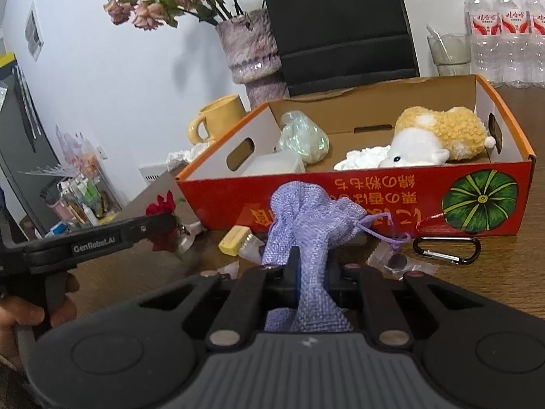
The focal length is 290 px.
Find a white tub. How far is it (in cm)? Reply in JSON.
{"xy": [273, 165], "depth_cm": 32.1}
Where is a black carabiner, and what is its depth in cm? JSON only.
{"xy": [446, 248], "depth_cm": 20.7}
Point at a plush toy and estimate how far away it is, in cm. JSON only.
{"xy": [438, 134], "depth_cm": 26.6}
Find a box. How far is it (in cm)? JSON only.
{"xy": [388, 200], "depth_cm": 21.1}
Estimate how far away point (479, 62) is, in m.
0.45
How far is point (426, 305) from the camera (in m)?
0.07
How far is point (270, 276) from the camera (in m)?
0.10
